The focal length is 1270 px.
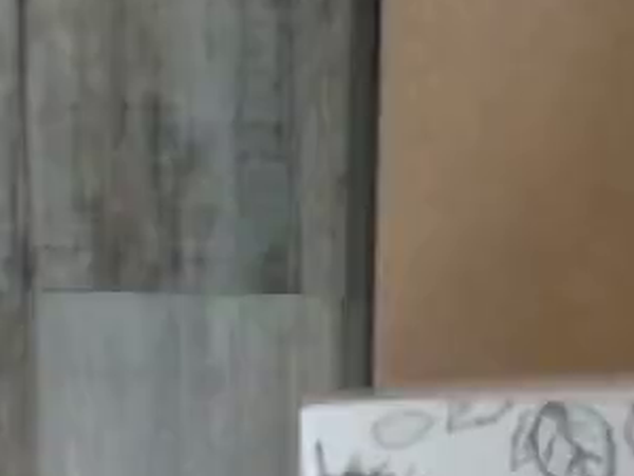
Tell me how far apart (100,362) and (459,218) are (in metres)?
0.129

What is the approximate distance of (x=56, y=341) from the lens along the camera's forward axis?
1.287 feet

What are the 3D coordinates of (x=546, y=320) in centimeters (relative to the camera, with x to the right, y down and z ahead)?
(5.9, 2.1, 32.8)

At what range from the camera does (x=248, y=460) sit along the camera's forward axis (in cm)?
39.3

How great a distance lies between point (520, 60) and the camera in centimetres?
33.5

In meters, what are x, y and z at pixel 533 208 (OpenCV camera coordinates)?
(0.056, -0.008, 0.331)

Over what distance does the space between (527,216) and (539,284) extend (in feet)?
0.058

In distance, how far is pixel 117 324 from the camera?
39.4cm

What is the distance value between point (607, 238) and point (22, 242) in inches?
7.02

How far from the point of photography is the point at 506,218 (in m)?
0.331

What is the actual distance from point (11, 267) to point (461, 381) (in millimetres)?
151

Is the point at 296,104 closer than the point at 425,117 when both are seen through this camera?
No

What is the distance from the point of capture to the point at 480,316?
328 mm

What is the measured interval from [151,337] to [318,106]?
0.090 metres

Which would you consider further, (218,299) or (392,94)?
(218,299)

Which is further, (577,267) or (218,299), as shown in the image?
(218,299)

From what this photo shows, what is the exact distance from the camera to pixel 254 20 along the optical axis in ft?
1.335

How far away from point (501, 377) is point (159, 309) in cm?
12.0

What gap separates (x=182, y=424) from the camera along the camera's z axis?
39.3 cm

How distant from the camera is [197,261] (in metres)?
0.398

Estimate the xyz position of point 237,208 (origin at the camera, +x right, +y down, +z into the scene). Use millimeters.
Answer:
(-25, -9, 401)
